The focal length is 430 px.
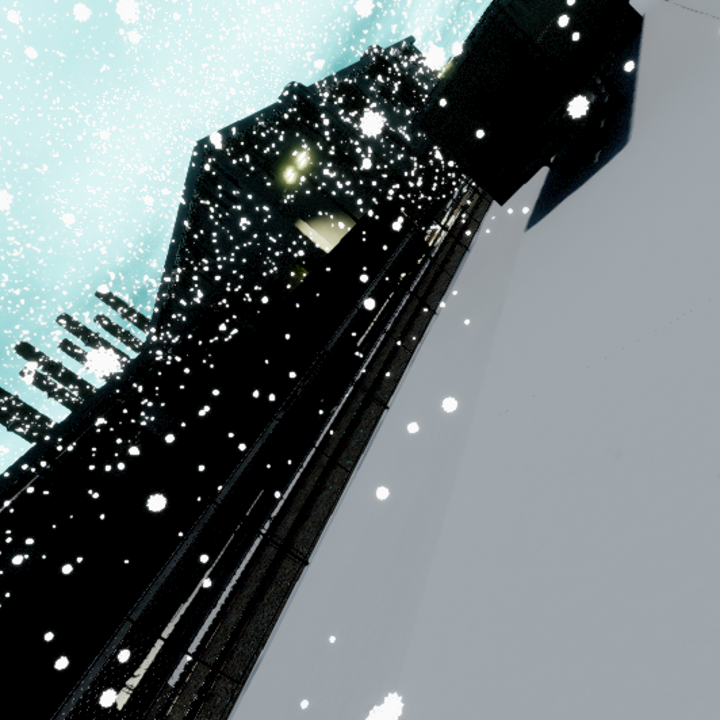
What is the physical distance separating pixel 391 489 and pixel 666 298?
497 centimetres

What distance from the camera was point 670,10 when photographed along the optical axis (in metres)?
13.8

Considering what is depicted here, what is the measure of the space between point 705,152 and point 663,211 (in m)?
1.07

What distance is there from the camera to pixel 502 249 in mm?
13284

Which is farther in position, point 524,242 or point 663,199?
point 524,242

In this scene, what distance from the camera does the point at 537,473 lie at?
413cm

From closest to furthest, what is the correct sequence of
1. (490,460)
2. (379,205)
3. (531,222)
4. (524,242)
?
(490,460) → (524,242) → (531,222) → (379,205)

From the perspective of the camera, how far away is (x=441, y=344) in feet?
35.7

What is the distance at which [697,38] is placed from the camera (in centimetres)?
930

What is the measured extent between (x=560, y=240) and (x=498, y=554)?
633cm

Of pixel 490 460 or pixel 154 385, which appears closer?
pixel 490 460

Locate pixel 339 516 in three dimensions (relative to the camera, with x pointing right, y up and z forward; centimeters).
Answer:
(-39, -313, 862)

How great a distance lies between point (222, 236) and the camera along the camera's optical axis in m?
35.1

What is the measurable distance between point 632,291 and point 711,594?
355cm

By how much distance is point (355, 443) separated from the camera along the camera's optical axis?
10797 millimetres

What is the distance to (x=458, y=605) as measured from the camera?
3825mm

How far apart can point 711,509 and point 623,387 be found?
1.57 meters

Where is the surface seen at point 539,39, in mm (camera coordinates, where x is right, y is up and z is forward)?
(3533, 6254, 8457)

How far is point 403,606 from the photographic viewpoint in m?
5.35

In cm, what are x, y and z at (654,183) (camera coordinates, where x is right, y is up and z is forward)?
(438, 262, 625)

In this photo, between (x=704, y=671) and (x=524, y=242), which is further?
(x=524, y=242)

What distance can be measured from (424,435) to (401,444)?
67cm

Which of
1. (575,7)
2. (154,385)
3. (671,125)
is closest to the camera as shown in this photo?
(671,125)
